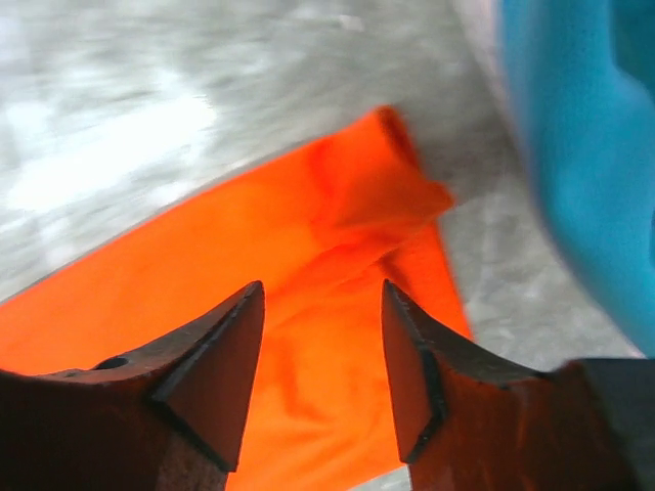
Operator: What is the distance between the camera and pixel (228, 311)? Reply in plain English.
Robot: Around 11.1cm.
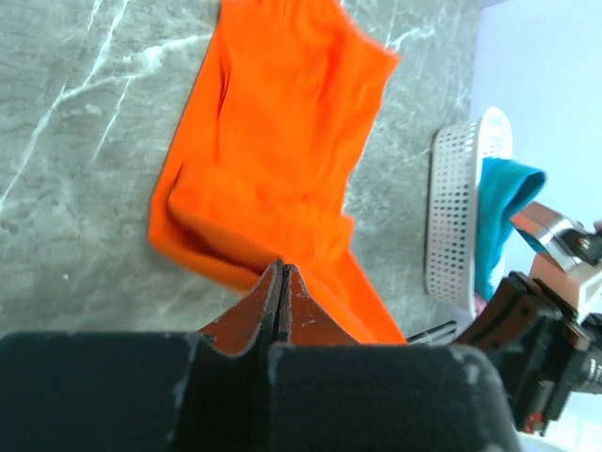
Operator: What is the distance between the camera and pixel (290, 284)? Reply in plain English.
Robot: Around 11.6cm.
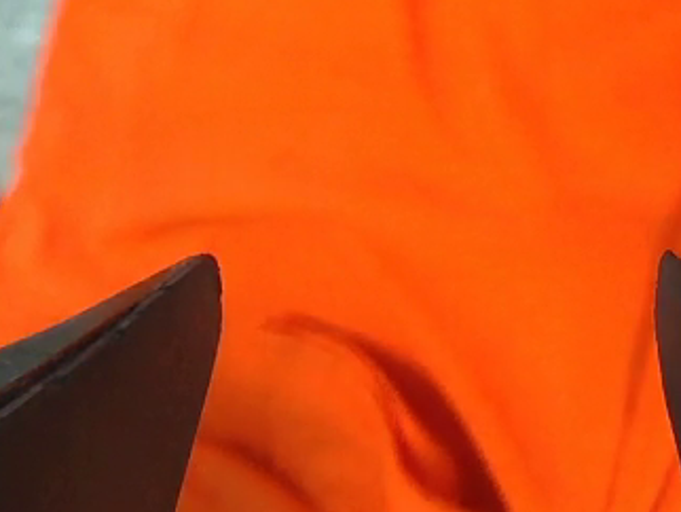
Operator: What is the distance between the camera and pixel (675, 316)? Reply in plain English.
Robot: Around 12.9cm.
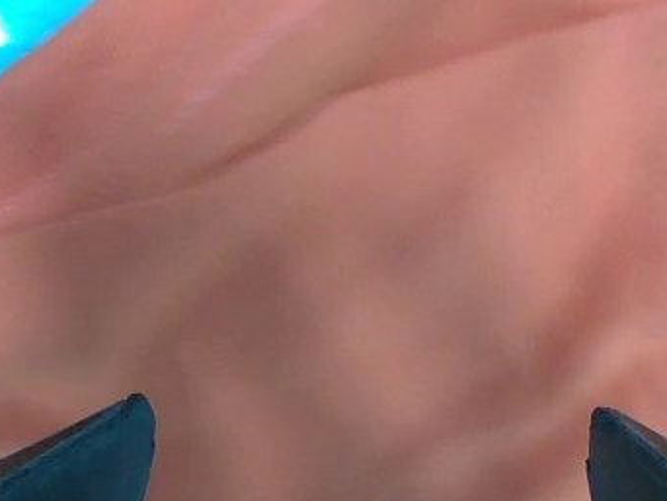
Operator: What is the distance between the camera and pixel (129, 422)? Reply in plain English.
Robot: Around 13.9cm.
